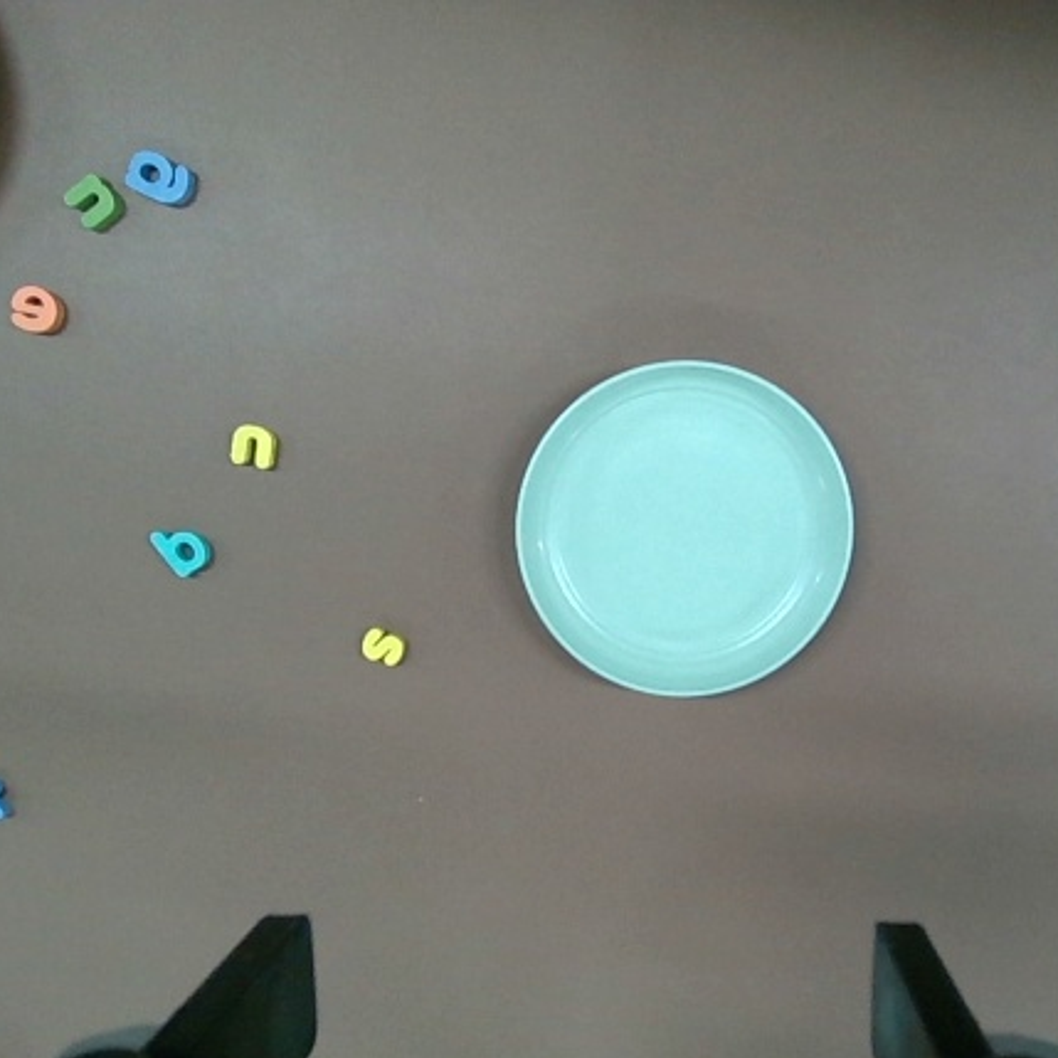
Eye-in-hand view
**Estimate depth: the blue plate. Give it in cm. Roughly is fine.**
approx. 58 cm

**Give me the width of the blue plate, please. Give it in cm. Roughly is fine.**
approx. 20 cm

